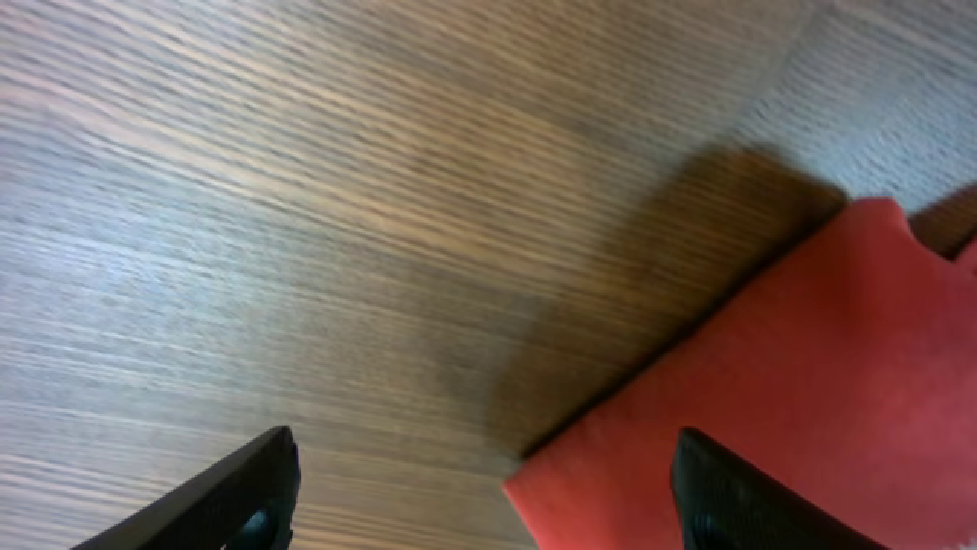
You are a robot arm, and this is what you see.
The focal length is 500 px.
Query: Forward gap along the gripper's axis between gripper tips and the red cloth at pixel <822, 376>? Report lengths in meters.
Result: 0.044 m
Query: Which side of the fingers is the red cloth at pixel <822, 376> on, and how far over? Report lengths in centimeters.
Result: right by 9.7 cm
